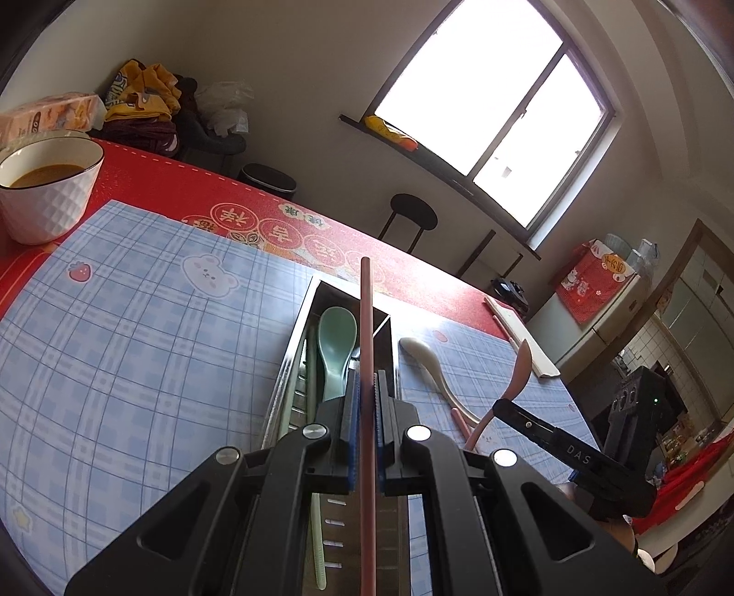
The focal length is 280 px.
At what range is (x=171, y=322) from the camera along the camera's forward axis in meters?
0.187

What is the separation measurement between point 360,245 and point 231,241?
0.844 feet

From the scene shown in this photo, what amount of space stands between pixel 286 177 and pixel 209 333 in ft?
3.275

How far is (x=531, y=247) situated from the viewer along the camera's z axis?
168.4 cm

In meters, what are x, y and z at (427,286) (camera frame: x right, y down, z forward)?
(0.121, -0.035, 0.537)

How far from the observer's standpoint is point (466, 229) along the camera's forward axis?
1447 mm

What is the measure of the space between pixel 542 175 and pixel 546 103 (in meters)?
0.511

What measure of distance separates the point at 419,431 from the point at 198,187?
0.448 meters

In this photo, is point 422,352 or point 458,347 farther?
point 458,347

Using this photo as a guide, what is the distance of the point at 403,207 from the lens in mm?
1222

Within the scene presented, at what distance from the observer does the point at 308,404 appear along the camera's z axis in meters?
0.206

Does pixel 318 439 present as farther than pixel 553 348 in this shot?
No

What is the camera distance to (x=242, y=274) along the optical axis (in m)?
0.277

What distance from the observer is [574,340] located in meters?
1.493

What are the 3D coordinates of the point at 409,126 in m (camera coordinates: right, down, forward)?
(0.215, -0.868, 1.165)

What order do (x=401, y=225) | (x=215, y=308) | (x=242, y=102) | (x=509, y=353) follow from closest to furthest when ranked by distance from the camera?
1. (x=215, y=308)
2. (x=509, y=353)
3. (x=242, y=102)
4. (x=401, y=225)

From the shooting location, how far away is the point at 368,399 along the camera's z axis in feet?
0.369

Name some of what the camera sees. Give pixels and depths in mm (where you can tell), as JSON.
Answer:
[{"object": "blue checked mat", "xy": [138, 321], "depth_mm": 166}, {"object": "metal tray", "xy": [294, 349], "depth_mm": 189}, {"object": "red tablecloth", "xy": [184, 184], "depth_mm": 341}, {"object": "pale green chopstick", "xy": [317, 527], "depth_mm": 133}, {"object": "pink chopstick", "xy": [367, 321]}, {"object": "green spoon", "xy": [336, 344], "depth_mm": 249}]
